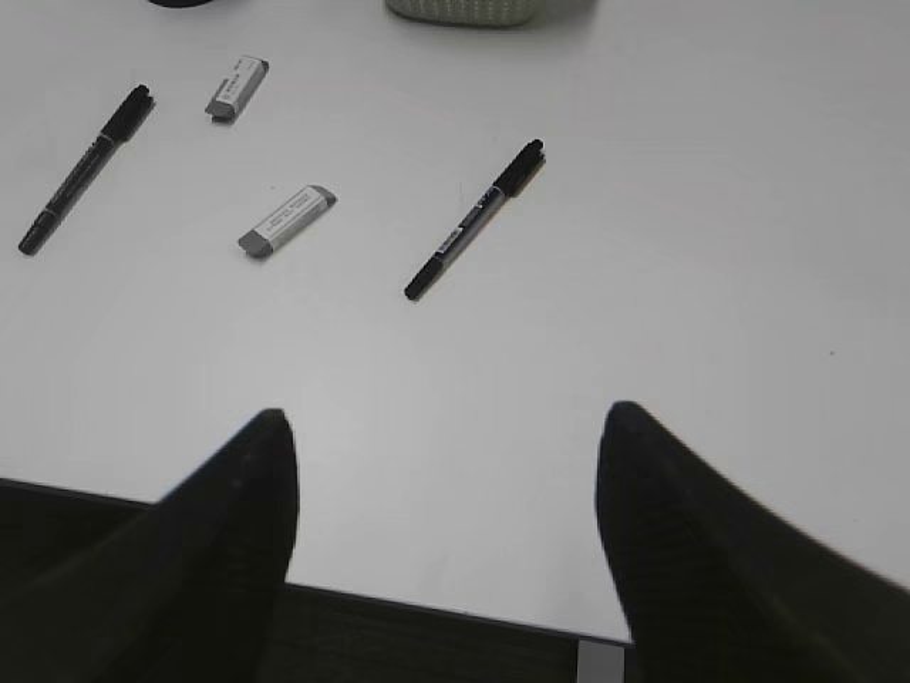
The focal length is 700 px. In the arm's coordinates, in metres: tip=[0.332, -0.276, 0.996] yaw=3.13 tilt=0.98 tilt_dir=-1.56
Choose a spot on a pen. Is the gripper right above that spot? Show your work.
Pen: pixel (506, 185)
Going straight down, the gripper lands at: (467, 637)
Gap right in the image ≈ 0.032 m
Gap up in the image ≈ 0.247 m
Image right, in the arm's axes = (cos(yaw), sin(yaw)) = (cos(3.13), sin(3.13)) = (-1.000, 0.012)
Image up, in the arm's axes = (-sin(yaw), cos(yaw)) = (-0.012, -1.000)
Move = gap right × image right + gap up × image up = 0.032 × (-1.000, 0.012) + 0.247 × (-0.012, -1.000) = (-0.035, -0.247) m
Target = tip + move = (0.332, -0.276) + (-0.035, -0.247) = (0.297, -0.523) m
Length of the move = √((-0.035)² + (-0.247)²) = 0.249 m
Lined up (within 0.02 m)? 0.249 ≥ 0.02, so no
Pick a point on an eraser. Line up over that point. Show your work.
Eraser: pixel (235, 91)
Going straight down, the gripper lands at: (467, 637)
Gap right in the image ≈ -0.143 m
Gap up in the image ≈ 0.331 m
Image right, in the arm's axes = (cos(yaw), sin(yaw)) = (cos(3.13), sin(3.13)) = (-1.000, 0.012)
Image up, in the arm's axes = (-sin(yaw), cos(yaw)) = (-0.012, -1.000)
Move = gap right × image right + gap up × image up = -0.143 × (-1.000, 0.012) + 0.331 × (-0.012, -1.000) = (0.139, -0.333) m
Target = tip + move = (0.332, -0.276) + (0.139, -0.333) = (0.471, -0.609) m
Length of the move = √(0.139² + (-0.333)²) = 0.361 m
Already lined up (within 0.02 m)? 0.361 ≥ 0.02, so no
